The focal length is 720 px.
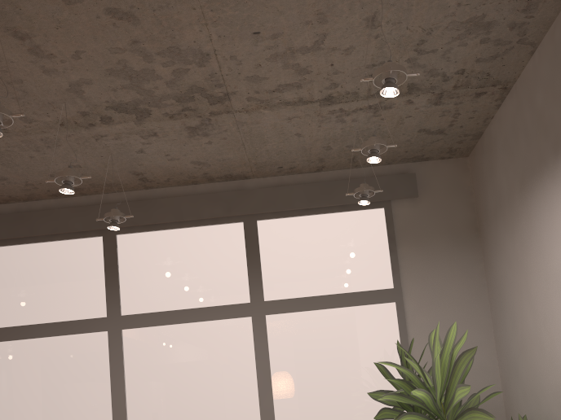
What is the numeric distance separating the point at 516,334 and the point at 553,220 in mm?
1084

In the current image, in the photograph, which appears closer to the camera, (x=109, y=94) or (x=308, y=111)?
(x=109, y=94)

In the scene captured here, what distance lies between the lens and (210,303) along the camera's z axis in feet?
16.7

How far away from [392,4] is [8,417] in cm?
379

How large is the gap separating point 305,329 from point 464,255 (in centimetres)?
125

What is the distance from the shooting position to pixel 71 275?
518cm

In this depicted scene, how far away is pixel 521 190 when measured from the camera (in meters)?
4.05

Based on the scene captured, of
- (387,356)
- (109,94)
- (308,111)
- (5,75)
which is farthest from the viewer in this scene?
(387,356)

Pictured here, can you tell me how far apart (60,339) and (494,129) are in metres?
3.27

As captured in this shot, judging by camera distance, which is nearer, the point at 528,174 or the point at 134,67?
the point at 134,67

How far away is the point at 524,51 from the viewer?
3642 mm

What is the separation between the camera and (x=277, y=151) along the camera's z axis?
4766mm

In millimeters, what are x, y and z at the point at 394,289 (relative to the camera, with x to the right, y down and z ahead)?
(802, 560, 5023)

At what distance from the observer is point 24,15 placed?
2947 mm

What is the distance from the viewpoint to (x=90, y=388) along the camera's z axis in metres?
4.97

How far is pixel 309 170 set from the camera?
17.1 ft

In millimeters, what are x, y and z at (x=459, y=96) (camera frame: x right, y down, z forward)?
(1019, -643, 4129)

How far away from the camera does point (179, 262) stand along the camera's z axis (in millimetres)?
5163

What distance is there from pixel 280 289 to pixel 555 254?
2077 millimetres

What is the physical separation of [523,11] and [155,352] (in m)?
3.23

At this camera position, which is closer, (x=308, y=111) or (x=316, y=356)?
(x=308, y=111)

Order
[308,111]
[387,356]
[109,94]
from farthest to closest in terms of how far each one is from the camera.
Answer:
[387,356]
[308,111]
[109,94]

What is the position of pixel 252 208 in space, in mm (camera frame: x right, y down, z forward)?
(-200, -5, 5187)
